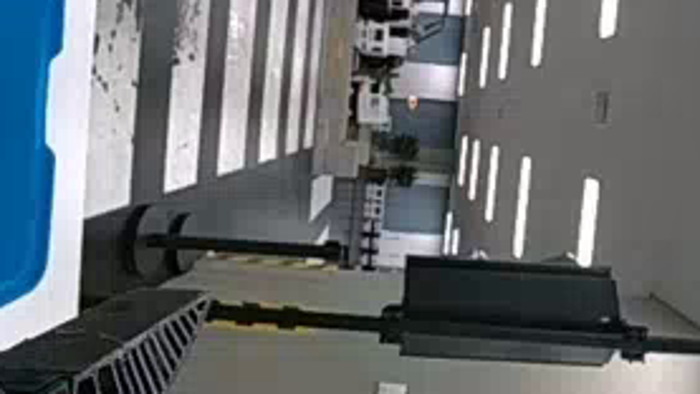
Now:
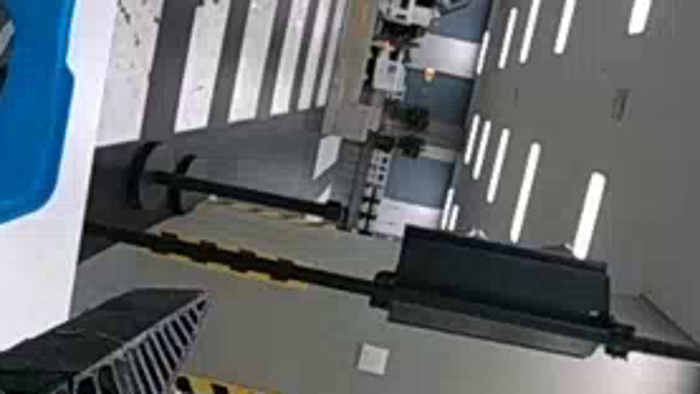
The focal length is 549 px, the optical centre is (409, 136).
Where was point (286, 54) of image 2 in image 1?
[268, 101]
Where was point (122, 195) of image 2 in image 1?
[118, 263]
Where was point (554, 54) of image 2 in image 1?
[532, 67]
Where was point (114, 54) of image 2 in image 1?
[94, 123]
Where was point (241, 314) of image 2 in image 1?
[252, 368]
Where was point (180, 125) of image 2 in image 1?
[169, 184]
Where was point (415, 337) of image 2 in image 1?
[431, 368]
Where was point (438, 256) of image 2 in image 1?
[443, 282]
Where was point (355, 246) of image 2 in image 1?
[359, 283]
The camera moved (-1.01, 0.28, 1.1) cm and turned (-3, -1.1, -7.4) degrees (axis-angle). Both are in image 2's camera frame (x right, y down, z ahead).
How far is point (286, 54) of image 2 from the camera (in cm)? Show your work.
Match in image 1: (268, 101)
Lens distortion: small
Corrected for the turn = (268, 101) rotated by (3, 1.1, 7.4) degrees = (286, 55)
Disparity in y = 55 - 54 = 1 px, too small to triangulate
Estimated depth ~ 441.8 cm
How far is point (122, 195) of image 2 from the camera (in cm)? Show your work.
Match in image 1: (118, 263)
Lens distortion: small
Corrected for the turn = (118, 263) rotated by (3, 1.1, 7.4) degrees = (122, 195)
Disparity in x = 122 - 122 = 0 px, too small to triangulate
Estimated depth ~ 229.5 cm
